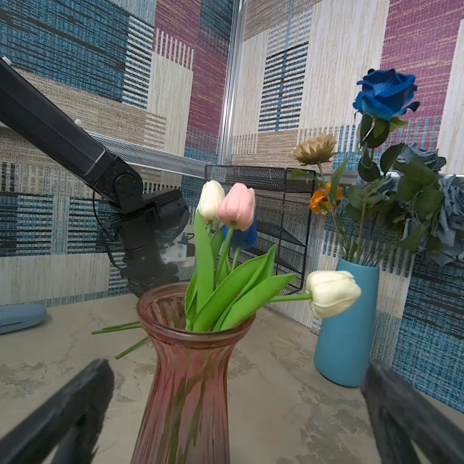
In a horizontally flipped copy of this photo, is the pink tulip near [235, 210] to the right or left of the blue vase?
right
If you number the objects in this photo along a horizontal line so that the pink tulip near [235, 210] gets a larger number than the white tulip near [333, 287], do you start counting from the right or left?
right
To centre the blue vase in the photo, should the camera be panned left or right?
right
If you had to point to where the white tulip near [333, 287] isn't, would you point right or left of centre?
left
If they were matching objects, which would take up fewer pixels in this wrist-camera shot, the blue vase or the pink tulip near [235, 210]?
the blue vase
